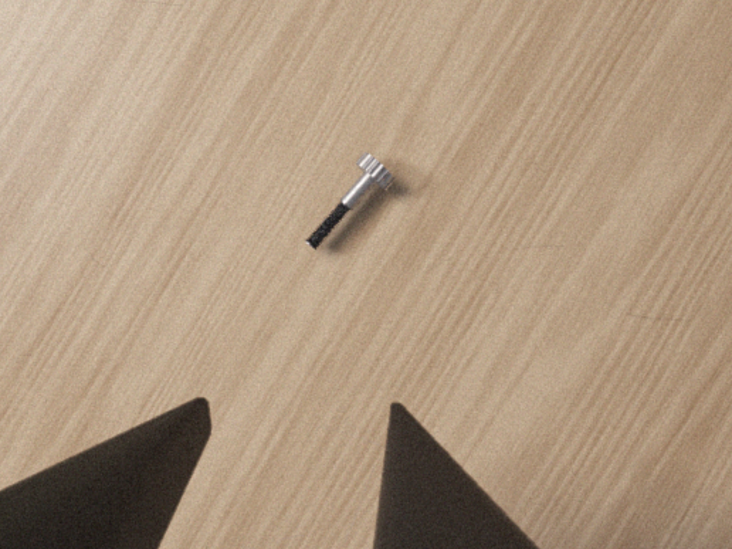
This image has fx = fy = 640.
Prompt: Determine how far the end effector tips are from the bolt.
Response: 4.7 in

Prompt: Should the TCP slide left or right to align with the spot at pixel (x=294, y=380)?
Response: left

Prompt: How far forward must the end effector still travel before its fingertips draw even with the spot at pixel (x=294, y=380)?
Response: 4.1 in

